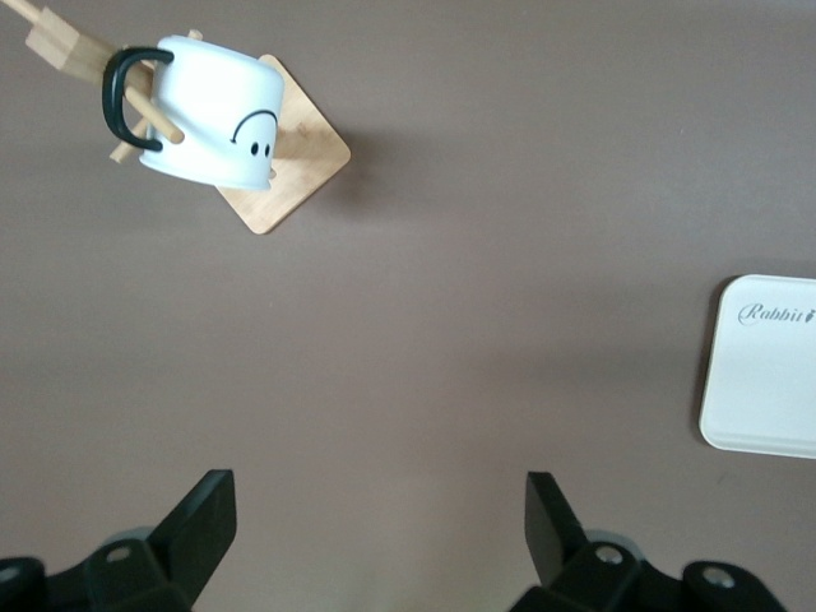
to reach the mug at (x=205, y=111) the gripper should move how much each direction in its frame 124 mm left; 178 mm up; 170 mm forward
